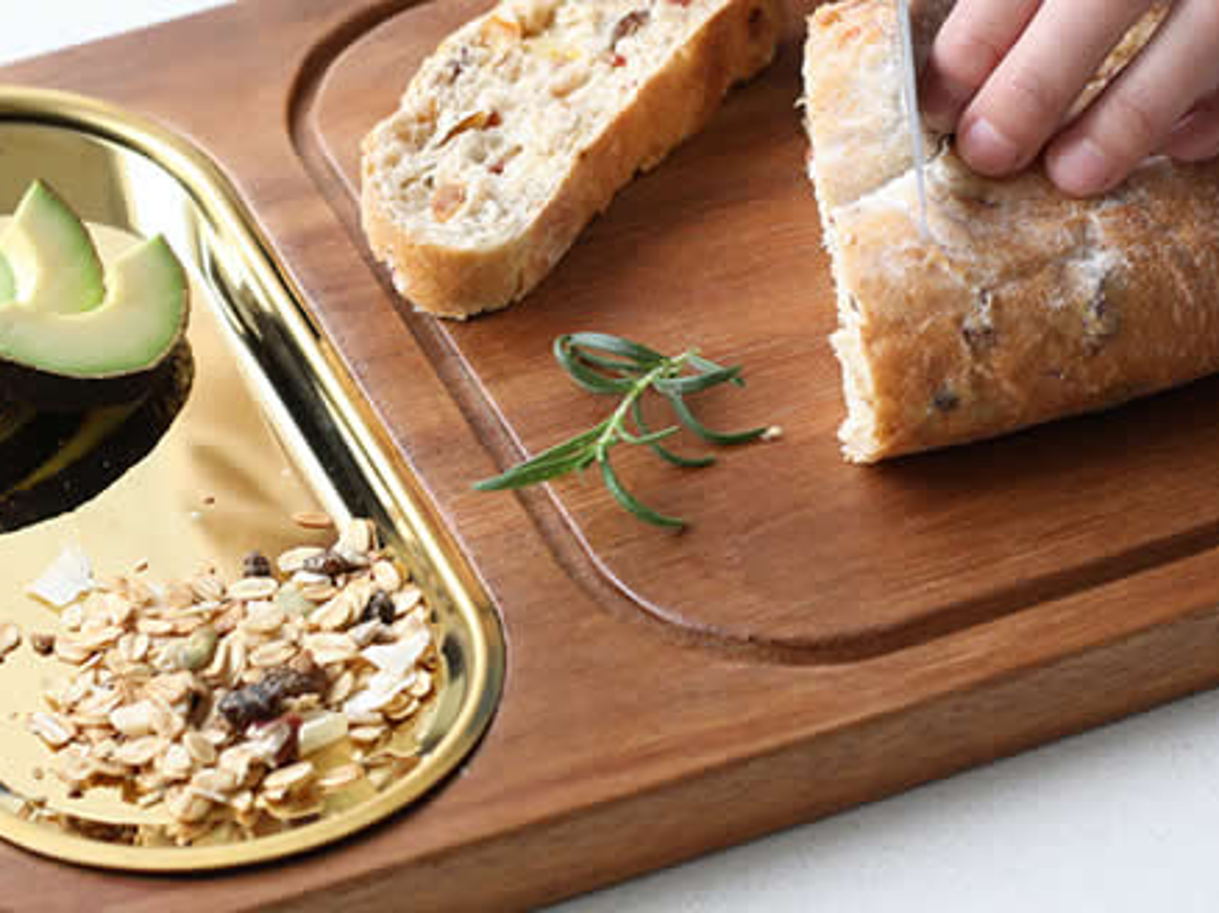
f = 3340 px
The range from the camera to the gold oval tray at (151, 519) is 0.70 metres.
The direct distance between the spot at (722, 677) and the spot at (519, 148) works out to 0.16 metres.
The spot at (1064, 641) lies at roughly 0.65 metres from the camera.
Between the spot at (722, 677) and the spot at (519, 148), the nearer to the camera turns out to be the spot at (722, 677).
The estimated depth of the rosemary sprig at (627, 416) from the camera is 0.70 metres.
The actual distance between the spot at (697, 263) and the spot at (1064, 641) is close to 0.14 metres.
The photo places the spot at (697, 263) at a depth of 0.74 metres.
